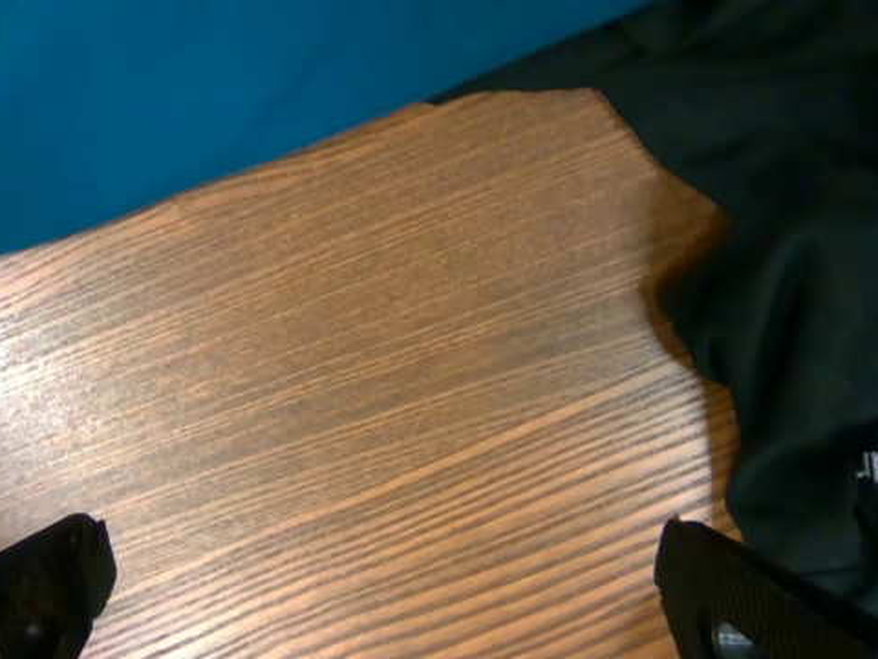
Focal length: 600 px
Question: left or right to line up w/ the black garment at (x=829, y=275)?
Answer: right

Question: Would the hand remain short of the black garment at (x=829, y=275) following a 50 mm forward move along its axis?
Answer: Yes.

